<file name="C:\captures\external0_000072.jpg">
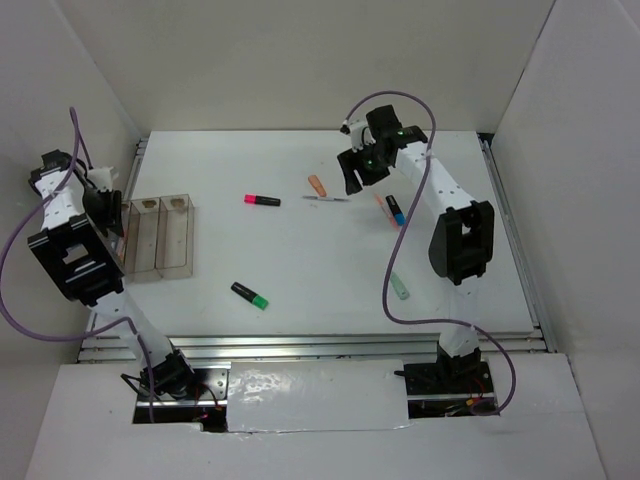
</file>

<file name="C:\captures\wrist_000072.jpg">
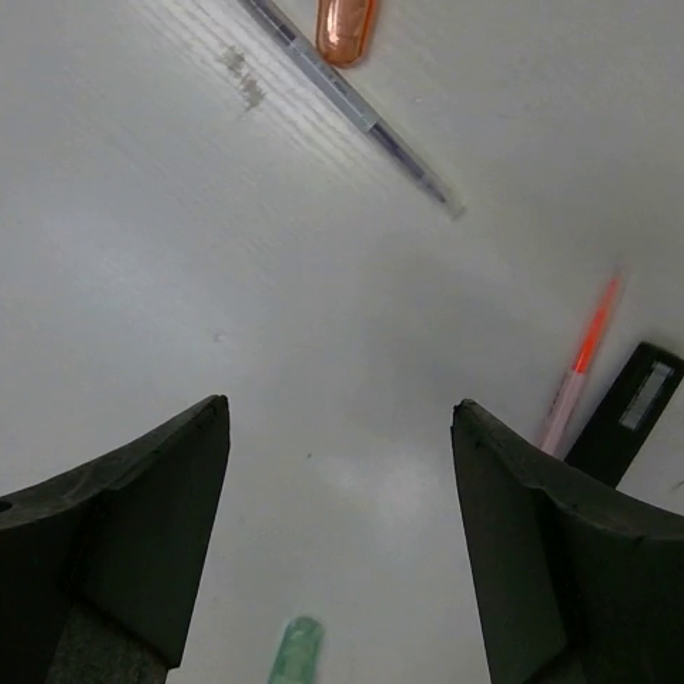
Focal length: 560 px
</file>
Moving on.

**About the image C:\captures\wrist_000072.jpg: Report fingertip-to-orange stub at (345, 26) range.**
171 millimeters.

